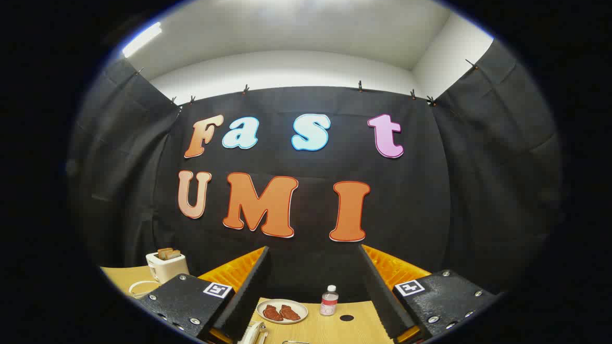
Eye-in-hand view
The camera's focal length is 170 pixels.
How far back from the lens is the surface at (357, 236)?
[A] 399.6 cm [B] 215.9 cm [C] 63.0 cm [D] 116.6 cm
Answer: [C]
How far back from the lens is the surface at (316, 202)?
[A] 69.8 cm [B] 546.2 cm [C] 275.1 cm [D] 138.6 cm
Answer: [A]
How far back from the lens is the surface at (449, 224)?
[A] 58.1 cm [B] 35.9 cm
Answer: [A]
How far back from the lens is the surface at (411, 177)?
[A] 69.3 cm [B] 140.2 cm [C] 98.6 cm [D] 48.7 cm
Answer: [A]
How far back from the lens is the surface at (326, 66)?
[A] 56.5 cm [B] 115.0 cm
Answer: [B]
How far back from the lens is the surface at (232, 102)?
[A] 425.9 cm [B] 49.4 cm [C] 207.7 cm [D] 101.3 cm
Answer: [D]
